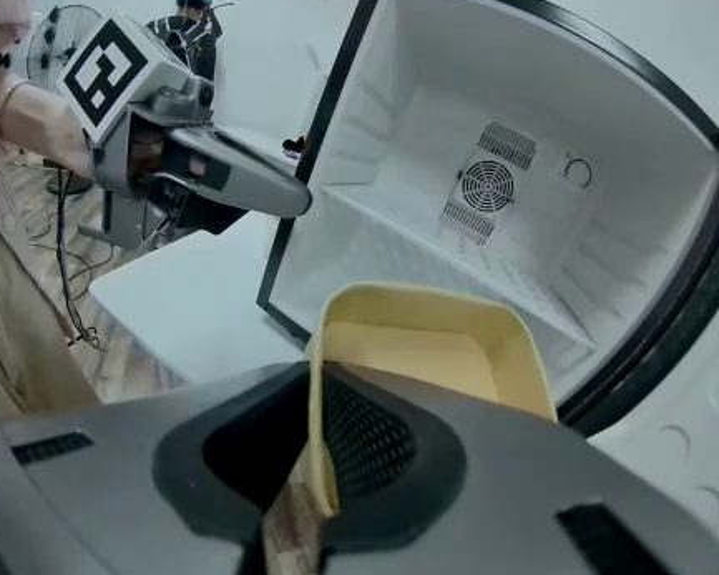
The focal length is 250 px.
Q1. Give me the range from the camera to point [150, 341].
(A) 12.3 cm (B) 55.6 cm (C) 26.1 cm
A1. C

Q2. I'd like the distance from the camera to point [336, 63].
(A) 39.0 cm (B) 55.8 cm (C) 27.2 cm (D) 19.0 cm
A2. D

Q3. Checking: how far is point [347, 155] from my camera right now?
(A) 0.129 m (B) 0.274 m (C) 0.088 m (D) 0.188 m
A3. B

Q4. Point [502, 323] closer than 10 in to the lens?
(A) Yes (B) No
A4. A

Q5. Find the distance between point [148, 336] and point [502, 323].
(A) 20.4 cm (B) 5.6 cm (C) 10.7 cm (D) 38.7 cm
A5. D

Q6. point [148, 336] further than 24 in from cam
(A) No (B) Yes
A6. A

